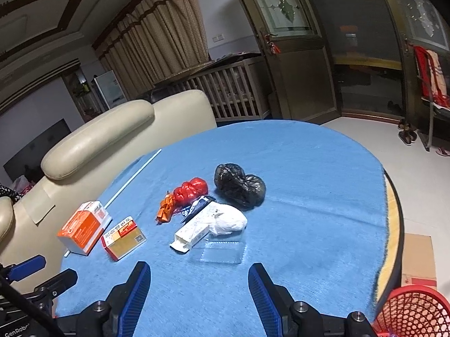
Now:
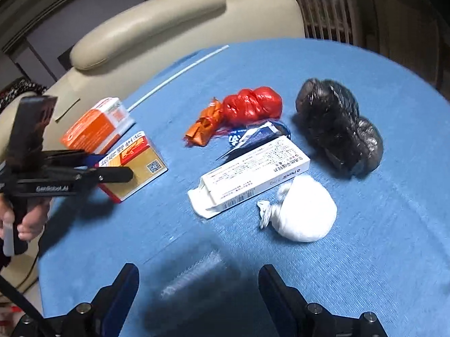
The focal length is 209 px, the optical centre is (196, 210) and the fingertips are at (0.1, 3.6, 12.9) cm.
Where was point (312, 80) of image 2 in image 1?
[220, 165]
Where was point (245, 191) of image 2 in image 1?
[200, 231]
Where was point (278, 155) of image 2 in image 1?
[211, 211]
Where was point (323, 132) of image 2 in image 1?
[231, 190]
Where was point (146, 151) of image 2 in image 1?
[135, 228]
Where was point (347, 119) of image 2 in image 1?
[238, 180]
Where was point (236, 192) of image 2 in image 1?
[196, 233]
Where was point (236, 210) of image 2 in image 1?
[199, 243]
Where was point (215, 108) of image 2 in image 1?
[169, 197]
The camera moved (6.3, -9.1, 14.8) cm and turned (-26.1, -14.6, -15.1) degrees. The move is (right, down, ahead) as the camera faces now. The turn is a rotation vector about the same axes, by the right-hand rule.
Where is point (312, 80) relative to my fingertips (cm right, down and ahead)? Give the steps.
In image 1: (220, 165)
Lens distortion: too large to triangulate
Estimated depth ~ 15.9 cm
Right of the camera ~ 12.0 cm
Down from the camera ~ -13.5 cm
From the fingertips = (right, down, depth) - fingertips = (12.0, -13.5, 15.9) - (0.1, 3.6, 12.9) = (11.9, -17.1, 3.0) cm
Between the fingers? no
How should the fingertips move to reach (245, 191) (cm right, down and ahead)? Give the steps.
In image 1: (200, 231)
Lens distortion: small
Corrected for the turn = (200, 231) rotated by (26.1, 14.6, 15.1) degrees = (264, 140)
Disparity in y = 140 - 191 = -51 px
Pixels from centre = 140 - 210 = -70 px
Depth = (focal length * move down - pixels from centre * move ahead) / disparity = (209 * (-9.1) - (-70) * 14.8) / (-51) = (-1901.9 - (-1036)) / (-51) = -865.9 / (-51) = 17.0 cm
Right of the camera = (x - centre x) * depth / focal length = (245 - 196) * 17.0 / 209 = 4.0 cm
Down from the camera = (y - centre y) * depth / focal length = (191 - 210) * 17.0 / 209 = -1.5 cm
From the fingertips = (right, down, depth) - fingertips = (4.0, -1.5, 17.0) - (0.1, 3.6, 12.9) = (3.9, -5.1, 4.1) cm
Between the fingers? no
